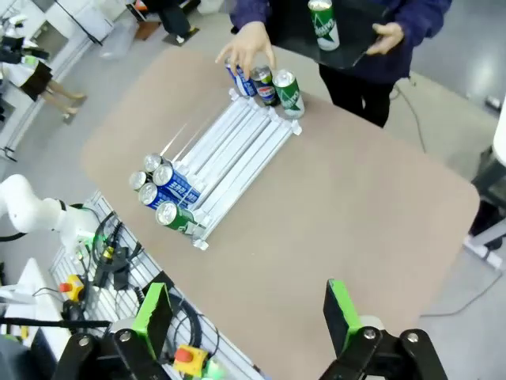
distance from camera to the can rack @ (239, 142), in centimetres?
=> Roughly 73.7 centimetres
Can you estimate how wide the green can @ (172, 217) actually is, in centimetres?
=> Roughly 4.6 centimetres
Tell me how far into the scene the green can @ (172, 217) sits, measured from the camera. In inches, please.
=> Roughly 22.3 inches
